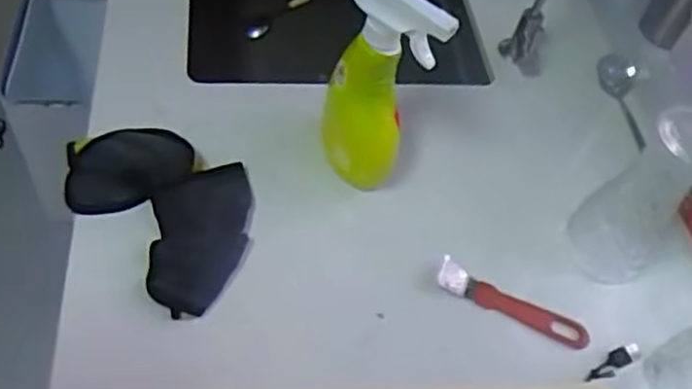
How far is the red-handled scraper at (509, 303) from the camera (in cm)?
61.9
